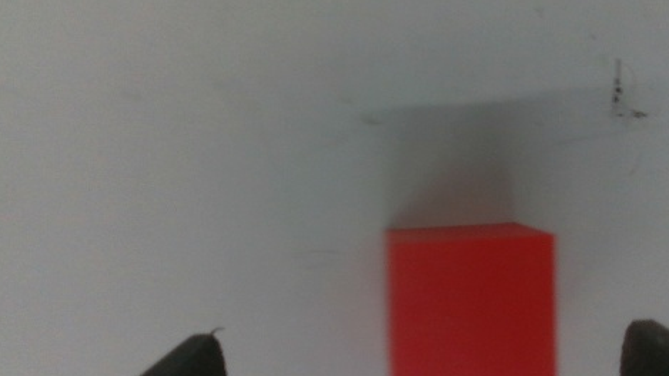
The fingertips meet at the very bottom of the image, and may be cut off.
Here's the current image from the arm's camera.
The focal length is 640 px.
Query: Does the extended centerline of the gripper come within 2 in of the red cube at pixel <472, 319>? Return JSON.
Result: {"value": true}
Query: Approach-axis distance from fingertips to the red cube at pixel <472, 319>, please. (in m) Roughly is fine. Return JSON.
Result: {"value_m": 0.05}
